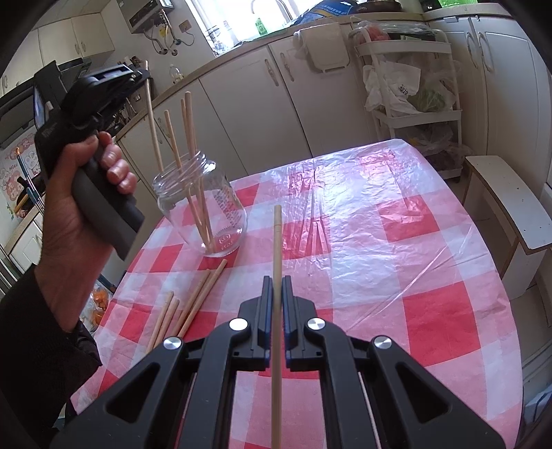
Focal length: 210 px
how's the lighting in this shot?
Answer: bright, with daylight from a window at the back
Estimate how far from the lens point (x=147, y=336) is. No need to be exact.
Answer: about 20 centimetres
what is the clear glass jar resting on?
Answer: the jar is on a table covered with a red and white checked cloth.
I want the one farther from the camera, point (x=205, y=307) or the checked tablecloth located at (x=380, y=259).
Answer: point (x=205, y=307)
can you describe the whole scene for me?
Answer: it looks like a kitchen with a table covered in a red and white checked cloth, and a glass jar with thin wooden sticks in it, plus more sticks lying on the cloth. a hand on the left holds a black gripper device that has a stick in it, and another black gripper reaches in from the bottom with a stick between its jaws. behind the table there are pale cabinets, a white shelf rack with plastic bags and a small bench or stool.
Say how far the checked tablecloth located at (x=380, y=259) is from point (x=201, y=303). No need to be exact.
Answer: about 18 centimetres
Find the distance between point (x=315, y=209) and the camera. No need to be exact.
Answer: about 25 centimetres
